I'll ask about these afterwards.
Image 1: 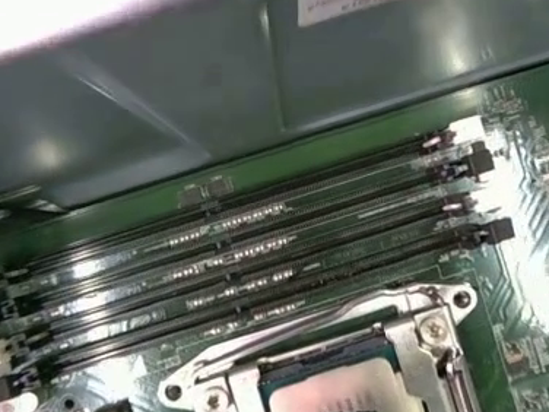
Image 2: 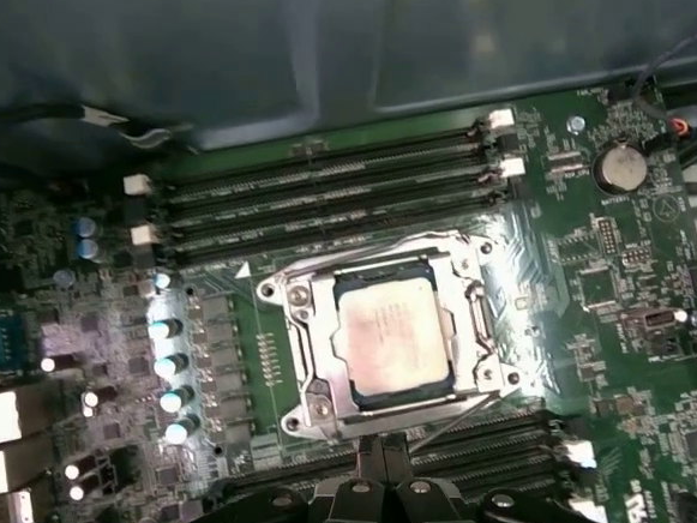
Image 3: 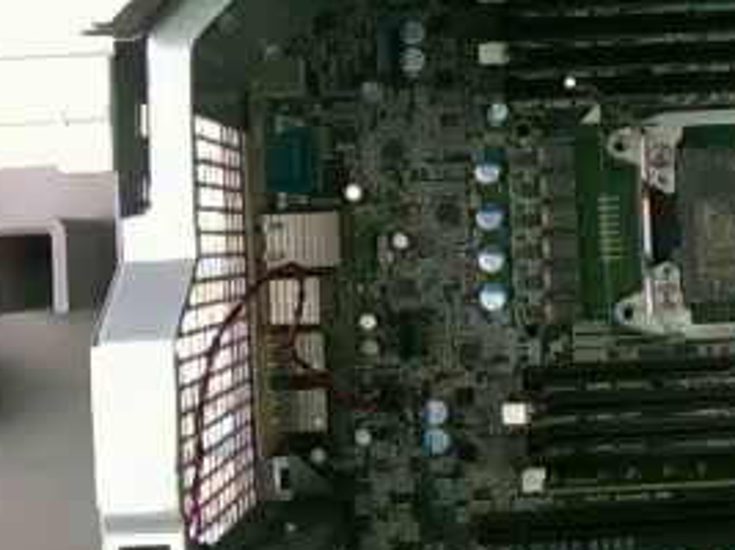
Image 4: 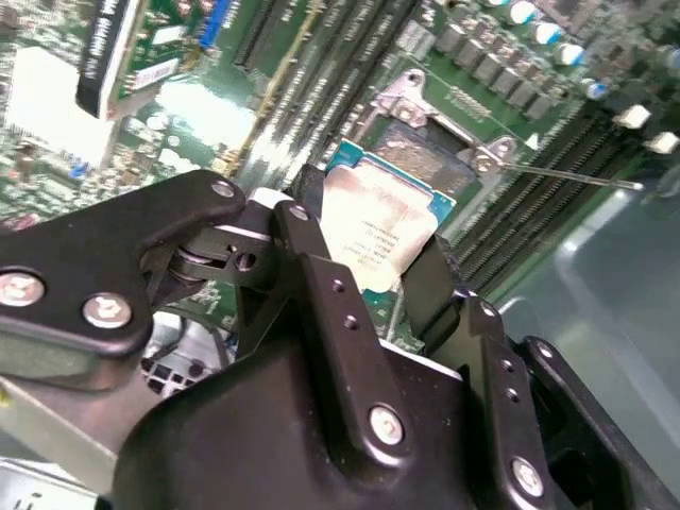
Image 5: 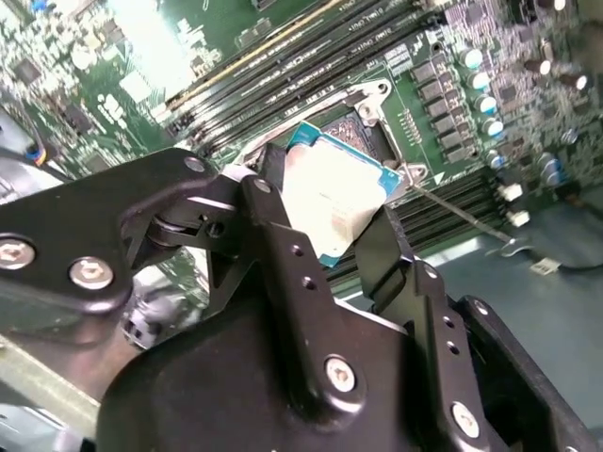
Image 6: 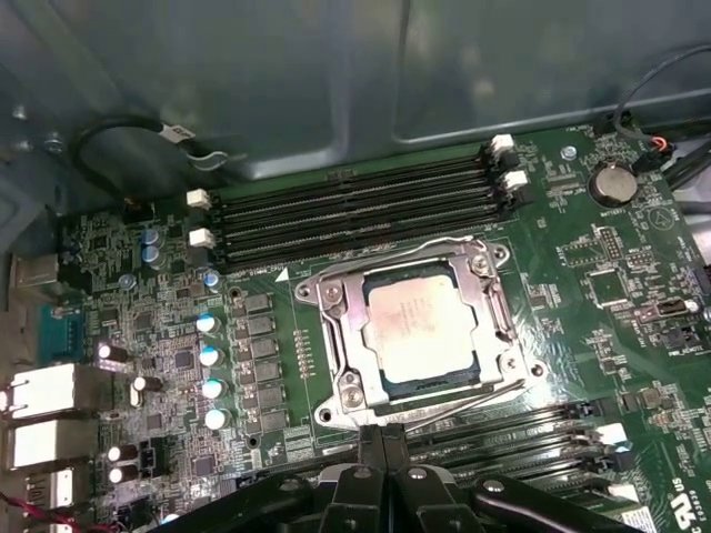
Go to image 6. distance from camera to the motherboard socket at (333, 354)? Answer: The distance between the camera and the motherboard socket at (333, 354) comes out to 20 cm.
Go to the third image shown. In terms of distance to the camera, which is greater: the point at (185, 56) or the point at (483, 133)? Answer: Comparing the point at (185, 56) with the point at (483, 133), the object at greater depth is the point at (483, 133).
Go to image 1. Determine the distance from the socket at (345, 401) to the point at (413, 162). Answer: The vector from the socket at (345, 401) to the point at (413, 162) has a length of 8 cm.
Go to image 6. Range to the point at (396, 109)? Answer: The z-distance from the camera to the point at (396, 109) is 20 cm.
